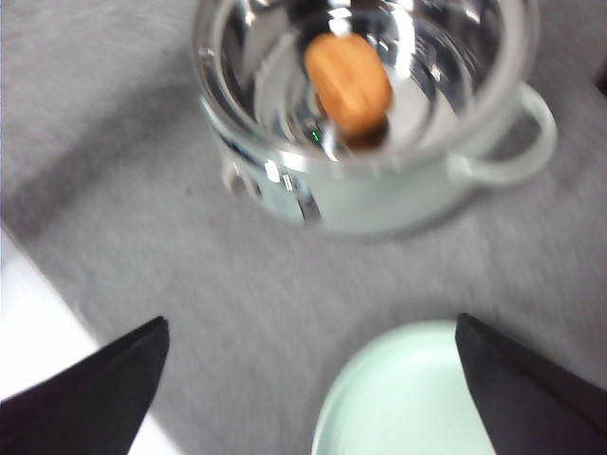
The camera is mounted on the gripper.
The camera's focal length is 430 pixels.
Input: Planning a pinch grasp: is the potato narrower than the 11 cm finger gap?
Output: yes
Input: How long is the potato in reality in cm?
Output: 8.7
